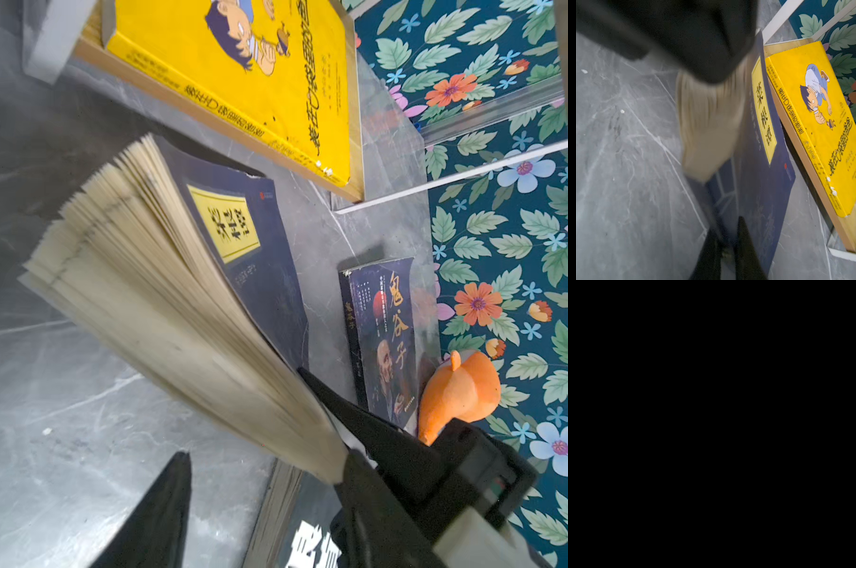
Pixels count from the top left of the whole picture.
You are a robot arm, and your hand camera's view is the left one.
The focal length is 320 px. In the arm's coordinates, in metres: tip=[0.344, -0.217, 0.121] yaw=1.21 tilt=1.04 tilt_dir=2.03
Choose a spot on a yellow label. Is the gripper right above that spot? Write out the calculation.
Yellow label: at (227, 231)
Spot straight below the gripper: (106, 425)
Error right in the picture ≈ 0.040 m
Error up in the picture ≈ 0.100 m
Picture right, in the arm's axes = (cos(yaw), sin(yaw)) = (cos(1.21), sin(1.21)) = (0.353, 0.936)
Picture up, in the arm's axes = (-sin(yaw), cos(yaw)) = (-0.936, 0.353)
Move = error right × picture right + error up × picture up = 0.040 × (0.353, 0.936) + 0.100 × (-0.936, 0.353) = (-0.079, 0.073) m
Goal = tip + move = (0.344, -0.217) + (-0.079, 0.073) = (0.265, -0.144) m
Length of the move = √((-0.079)² + 0.073²) = 0.108 m
Lined up (within 0.02 m)? 0.108 ≥ 0.02, so no
